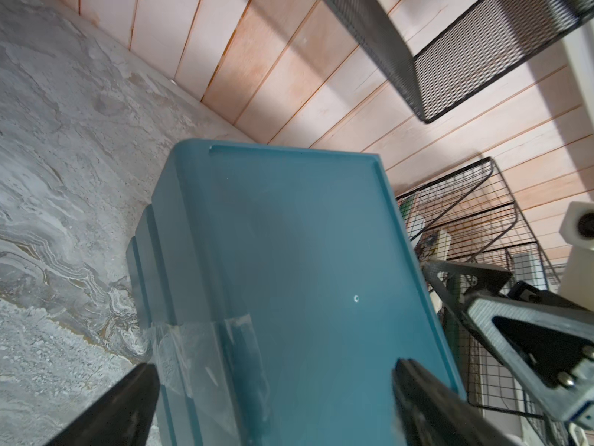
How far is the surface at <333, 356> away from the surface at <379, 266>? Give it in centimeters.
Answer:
About 7.7 centimeters.
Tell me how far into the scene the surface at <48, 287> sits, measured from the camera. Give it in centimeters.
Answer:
About 21.9 centimeters.
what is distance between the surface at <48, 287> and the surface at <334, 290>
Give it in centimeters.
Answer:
About 27.1 centimeters.
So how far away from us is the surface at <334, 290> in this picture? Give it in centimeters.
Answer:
About 15.1 centimeters.
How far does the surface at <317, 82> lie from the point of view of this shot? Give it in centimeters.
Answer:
About 38.7 centimeters.
